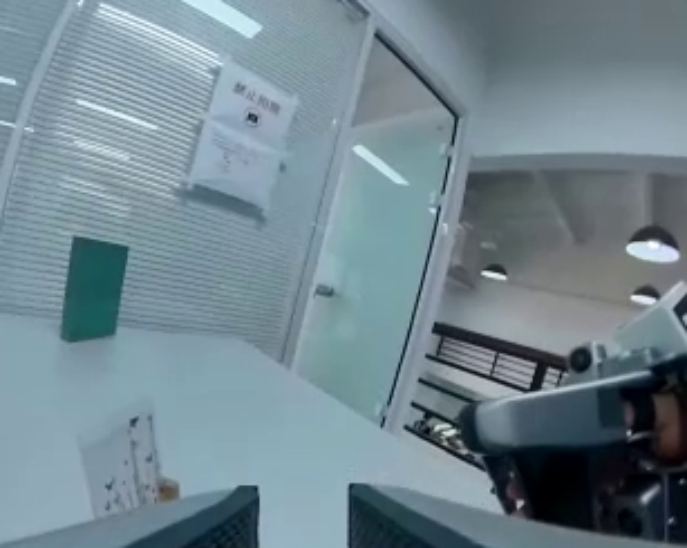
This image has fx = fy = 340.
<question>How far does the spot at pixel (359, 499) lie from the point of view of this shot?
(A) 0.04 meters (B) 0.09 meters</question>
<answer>(B)</answer>
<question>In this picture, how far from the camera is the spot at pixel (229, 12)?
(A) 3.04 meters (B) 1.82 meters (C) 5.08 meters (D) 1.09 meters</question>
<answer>(D)</answer>
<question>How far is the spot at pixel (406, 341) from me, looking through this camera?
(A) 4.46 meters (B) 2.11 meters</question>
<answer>(B)</answer>
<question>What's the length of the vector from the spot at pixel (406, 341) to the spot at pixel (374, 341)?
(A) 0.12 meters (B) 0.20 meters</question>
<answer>(B)</answer>
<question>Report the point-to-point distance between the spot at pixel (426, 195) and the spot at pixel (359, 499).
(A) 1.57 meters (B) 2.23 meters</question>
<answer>(B)</answer>
